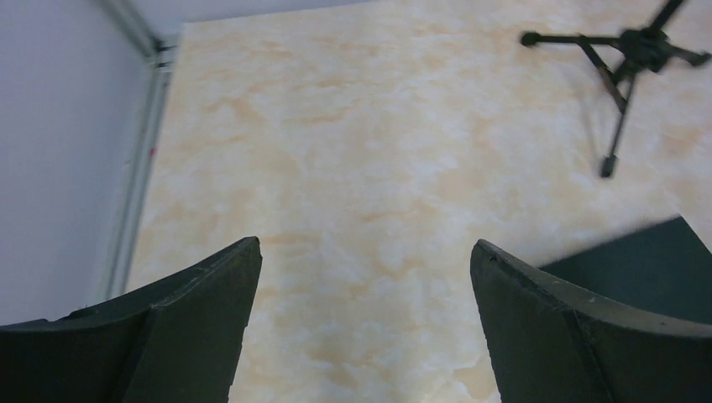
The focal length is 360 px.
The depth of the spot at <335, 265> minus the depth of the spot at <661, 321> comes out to 27.3 centimetres.
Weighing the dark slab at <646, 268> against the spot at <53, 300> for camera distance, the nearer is the dark slab at <646, 268>.
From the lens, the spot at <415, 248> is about 34.3 centimetres away.
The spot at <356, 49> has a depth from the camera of 45.2 centimetres.
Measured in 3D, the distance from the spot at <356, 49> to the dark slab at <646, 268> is 37.7 centimetres.
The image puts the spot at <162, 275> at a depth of 35.4 centimetres.
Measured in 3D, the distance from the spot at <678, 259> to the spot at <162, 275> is 46.0 centimetres.
